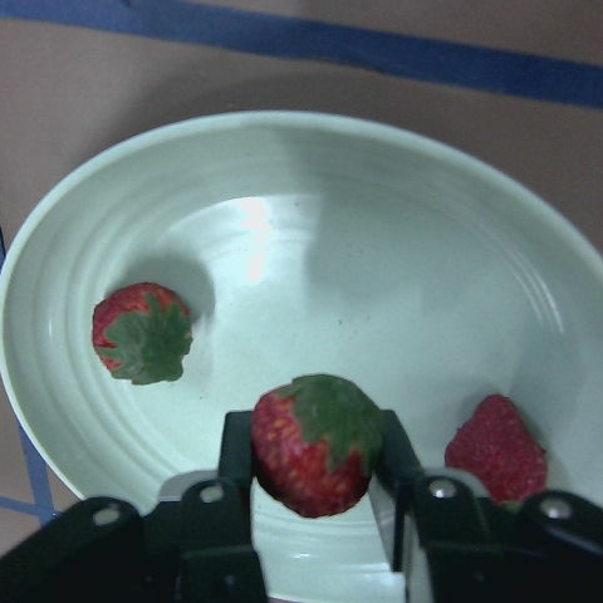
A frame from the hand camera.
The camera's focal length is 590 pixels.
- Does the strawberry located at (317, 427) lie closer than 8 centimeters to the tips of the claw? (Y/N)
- Y
